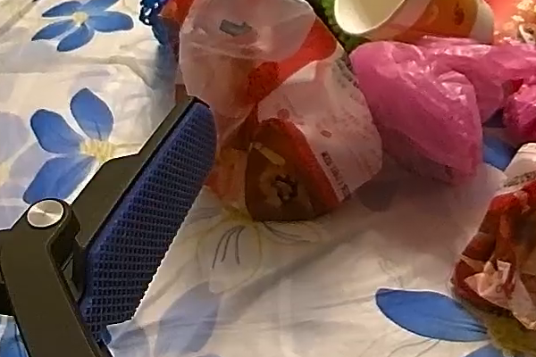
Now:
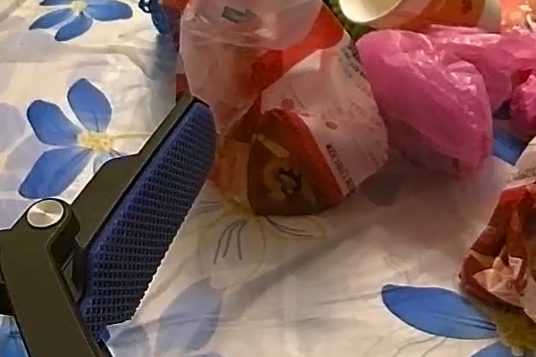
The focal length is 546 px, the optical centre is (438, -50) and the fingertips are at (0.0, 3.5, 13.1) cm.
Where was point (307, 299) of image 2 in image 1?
[303, 303]
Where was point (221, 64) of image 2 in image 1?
[218, 75]
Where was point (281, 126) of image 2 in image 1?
[278, 134]
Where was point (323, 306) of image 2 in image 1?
[318, 310]
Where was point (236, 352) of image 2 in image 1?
[233, 354]
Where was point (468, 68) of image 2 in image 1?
[459, 78]
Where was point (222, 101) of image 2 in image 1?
[220, 112]
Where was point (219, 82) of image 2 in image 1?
[216, 93]
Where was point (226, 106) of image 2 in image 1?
[223, 117]
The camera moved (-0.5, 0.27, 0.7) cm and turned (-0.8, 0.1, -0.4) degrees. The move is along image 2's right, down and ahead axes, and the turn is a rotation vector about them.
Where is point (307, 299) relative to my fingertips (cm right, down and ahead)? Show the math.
Same point in image 1: (303, 303)
Lens distortion: too large to triangulate
Estimated depth ≈ 20.4 cm
Right of the camera ≈ -5.9 cm
Down from the camera ≈ 15.7 cm
From the fingertips = (right, down, depth) - fingertips = (-5.9, 15.7, 20.4) - (0.0, 3.5, 13.1) = (-5.9, 12.2, 7.3) cm
Is that point where the fingertips would close? no
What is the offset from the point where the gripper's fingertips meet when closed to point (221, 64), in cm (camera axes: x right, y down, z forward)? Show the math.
Same point in image 1: (218, 75)
Lens distortion: too large to triangulate
Estimated depth ≈ 21.9 cm
Right of the camera ≈ -9.4 cm
Down from the camera ≈ 4.9 cm
From the fingertips = (right, down, depth) - fingertips = (-9.4, 4.9, 21.9) - (0.0, 3.5, 13.1) = (-9.4, 1.4, 8.8) cm
Is that point where the fingertips would close? no
